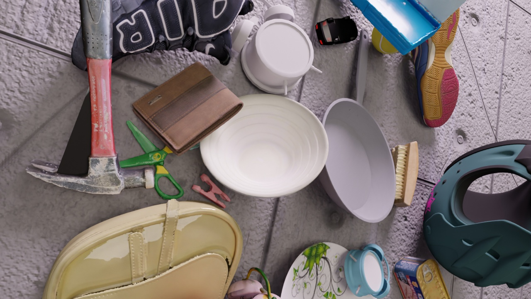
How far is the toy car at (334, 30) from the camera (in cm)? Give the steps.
Opposite edges: (316, 33), (357, 27)
Physical size across the line of sight ≈ 7.1 cm
Size in pixels = √((357 − 316)² + (33 − 27)²) = 41 px
Focal length ≈ 380 px
Distance = focal length × physical size ÷ size in pixels = 380 × 7.1 ÷ 41 = 65.8 cm
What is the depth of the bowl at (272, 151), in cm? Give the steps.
Opposite edges: (199, 145), (328, 145)
Physical size across the line of sight ≈ 18.3 cm
Size in pixels = 328 − 199 = 129 px
Distance = focal length × physical size ÷ size in pixels = 380 × 18.3 ÷ 129 = 53.9 cm
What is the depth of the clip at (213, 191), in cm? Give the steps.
Opposite edges: (193, 184), (225, 207)
Physical size across the line of sight ≈ 5.6 cm
Size in pixels = √((225 − 193)² + (207 − 184)²) = 39 px
Distance = focal length × physical size ÷ size in pixels = 380 × 5.6 ÷ 39 = 54.6 cm
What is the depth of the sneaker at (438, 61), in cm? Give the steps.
Opposite edges: (442, 22), (441, 126)
Physical size across the line of sight ≈ 19.8 cm
Size in pixels = √((442 − 441)² + (126 − 22)²) = 104 px
Distance = focal length × physical size ÷ size in pixels = 380 × 19.8 ÷ 104 = 72.3 cm
